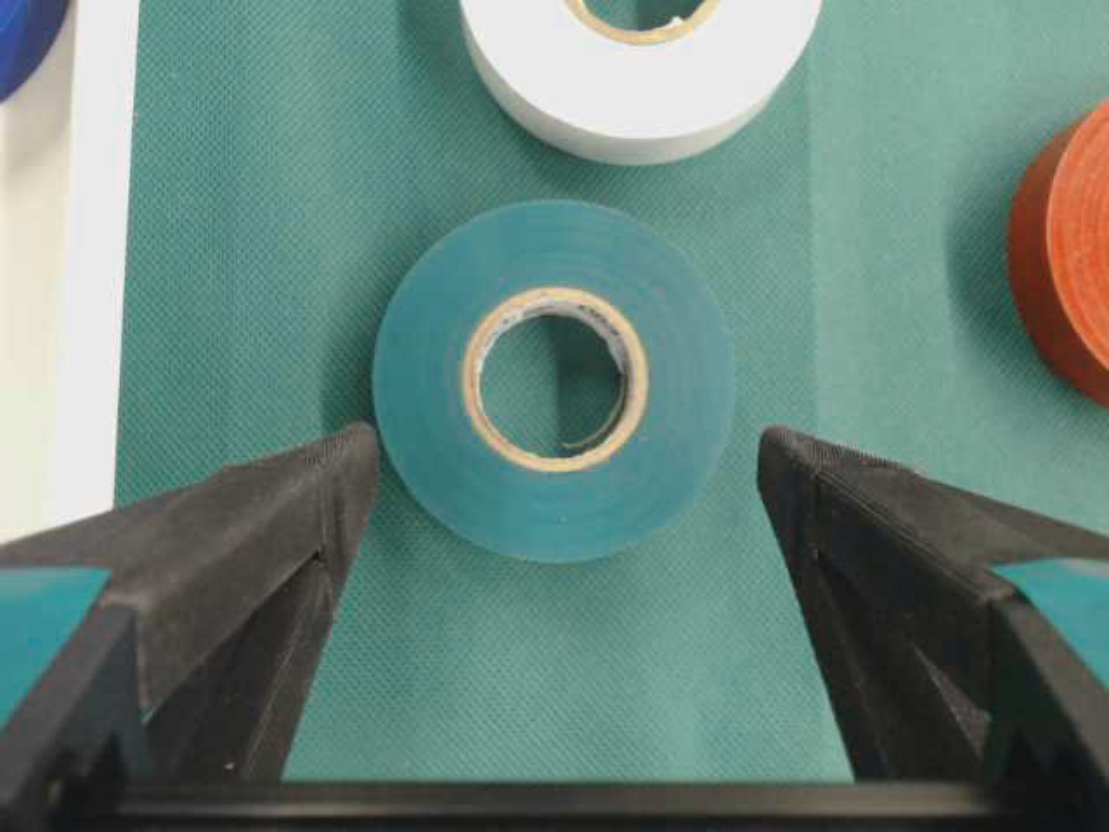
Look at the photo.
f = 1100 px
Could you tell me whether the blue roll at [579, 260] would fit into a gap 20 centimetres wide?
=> Yes.
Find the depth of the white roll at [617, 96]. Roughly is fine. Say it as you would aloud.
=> Twenty-two centimetres.
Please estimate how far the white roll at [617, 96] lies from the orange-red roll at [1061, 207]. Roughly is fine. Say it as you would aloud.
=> Nine centimetres.
